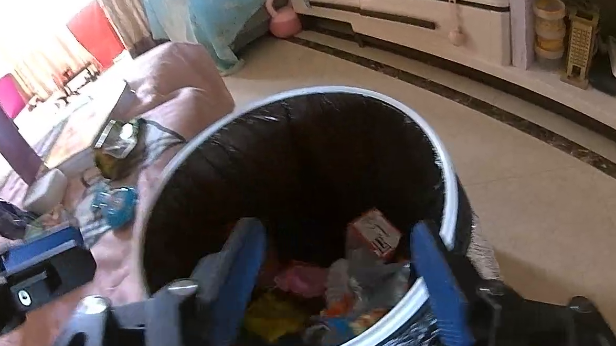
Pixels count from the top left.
Which side, left or right, should the arm veer to deliberately nudge the black liner? Answer in JSON.
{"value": "right"}
One statement says the black liner is right of the image centre; another says it is left. Which should be rejected, the first or the second? Answer in JSON.
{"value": "the second"}
